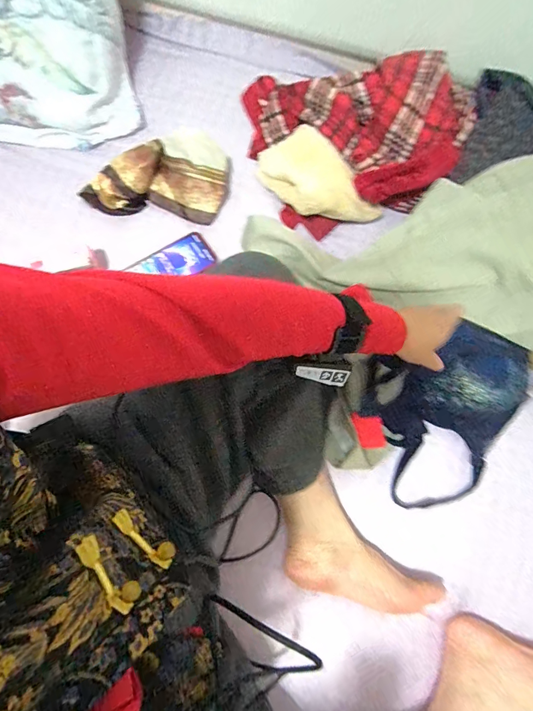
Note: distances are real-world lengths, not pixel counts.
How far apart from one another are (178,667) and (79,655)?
0.222m

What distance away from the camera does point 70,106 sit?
66.5cm

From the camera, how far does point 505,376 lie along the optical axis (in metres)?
0.535

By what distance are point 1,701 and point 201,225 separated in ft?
2.050

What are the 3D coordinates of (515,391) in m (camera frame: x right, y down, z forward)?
(0.349, 0.051, 0.533)

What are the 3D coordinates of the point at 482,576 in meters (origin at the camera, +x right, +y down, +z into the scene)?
(0.308, 0.316, 0.543)

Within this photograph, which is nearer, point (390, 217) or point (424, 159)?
point (424, 159)

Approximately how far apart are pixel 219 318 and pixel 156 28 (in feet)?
2.591

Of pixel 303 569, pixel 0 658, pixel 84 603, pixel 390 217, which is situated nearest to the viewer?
pixel 0 658

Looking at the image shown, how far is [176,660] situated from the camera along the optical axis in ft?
1.119

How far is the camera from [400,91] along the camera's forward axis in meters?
0.567

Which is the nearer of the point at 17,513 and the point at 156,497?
the point at 17,513

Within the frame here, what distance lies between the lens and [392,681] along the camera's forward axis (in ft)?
1.594

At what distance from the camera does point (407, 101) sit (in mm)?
575

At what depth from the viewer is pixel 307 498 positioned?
0.531m

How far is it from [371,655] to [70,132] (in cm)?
95.2

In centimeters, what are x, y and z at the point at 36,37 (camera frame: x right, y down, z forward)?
(-37.4, -51.6, 61.9)

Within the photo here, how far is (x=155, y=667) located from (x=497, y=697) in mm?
429

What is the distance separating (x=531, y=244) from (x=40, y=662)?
0.639 metres

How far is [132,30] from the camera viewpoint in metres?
0.752

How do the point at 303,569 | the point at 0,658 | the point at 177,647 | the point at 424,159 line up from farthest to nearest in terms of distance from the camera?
the point at 424,159 > the point at 303,569 > the point at 177,647 > the point at 0,658

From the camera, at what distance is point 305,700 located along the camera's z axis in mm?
465
